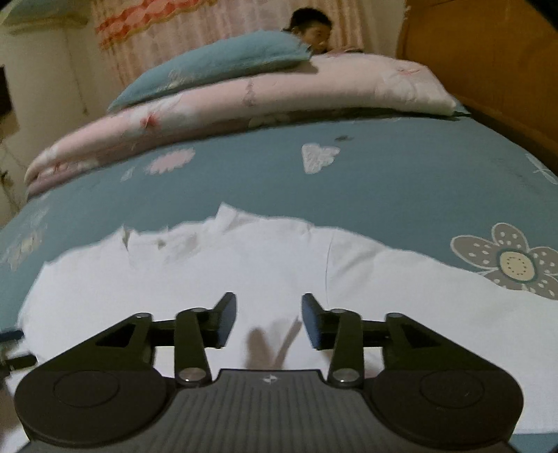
Tell me how far into the scene the spot at pixel (228,245) sits, measured from the camera. Round it.
29cm
Tell me how far into the scene the spot at pixel (152,50) sits, measured from the camera. Round it.
172cm
Tell me how far into the scene the spot at pixel (131,135) sits, measured from the camera. Round it.
73cm
Tell me how far into the scene the spot at pixel (152,295) sits, measured from the camera. Round it.
25cm
Tell me how far into the scene the spot at pixel (69,125) sits, measured from the camera. Round it.
168cm
Tell me how far into the scene the spot at pixel (192,364) sits, measured from the camera. Round it.
6cm
